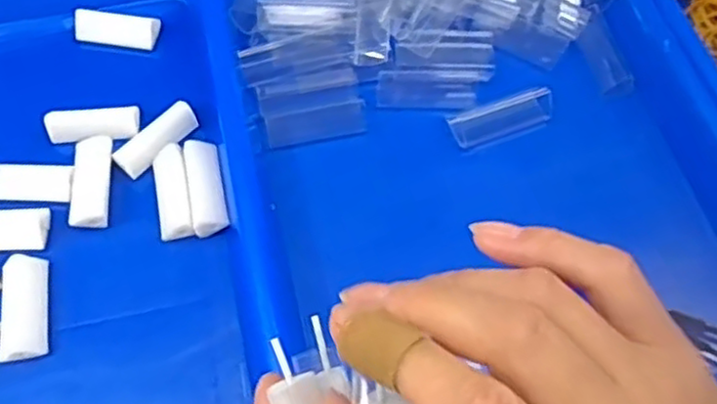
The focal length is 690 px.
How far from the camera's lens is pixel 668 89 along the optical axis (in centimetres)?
37.2

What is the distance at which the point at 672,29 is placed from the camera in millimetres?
381

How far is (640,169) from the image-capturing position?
1.216ft

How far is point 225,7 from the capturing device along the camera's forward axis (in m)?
0.375

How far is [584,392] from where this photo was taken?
185mm

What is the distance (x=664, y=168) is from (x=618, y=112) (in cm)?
3.7

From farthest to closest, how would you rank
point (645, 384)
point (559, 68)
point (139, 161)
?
point (559, 68) > point (139, 161) > point (645, 384)

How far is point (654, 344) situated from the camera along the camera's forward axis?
0.679ft

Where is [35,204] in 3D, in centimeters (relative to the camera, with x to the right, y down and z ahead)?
(-16.2, 0.2, 33.3)

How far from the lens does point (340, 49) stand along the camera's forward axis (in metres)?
0.380

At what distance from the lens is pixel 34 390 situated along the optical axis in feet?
0.991

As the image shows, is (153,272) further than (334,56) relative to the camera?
No

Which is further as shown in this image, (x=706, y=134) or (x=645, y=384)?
(x=706, y=134)

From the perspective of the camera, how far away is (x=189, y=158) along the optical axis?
338mm

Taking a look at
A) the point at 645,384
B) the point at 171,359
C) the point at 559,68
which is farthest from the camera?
the point at 559,68

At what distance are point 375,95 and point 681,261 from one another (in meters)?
0.176

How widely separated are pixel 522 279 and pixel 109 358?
0.202m

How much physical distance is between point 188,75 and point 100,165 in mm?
73

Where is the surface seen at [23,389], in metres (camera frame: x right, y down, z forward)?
(-0.149, 0.083, 0.301)

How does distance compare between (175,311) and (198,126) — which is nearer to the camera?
(175,311)

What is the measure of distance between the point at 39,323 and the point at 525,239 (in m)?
0.223

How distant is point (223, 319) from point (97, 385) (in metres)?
0.063

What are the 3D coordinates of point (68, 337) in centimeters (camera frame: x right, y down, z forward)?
(-13.4, 6.2, 31.3)
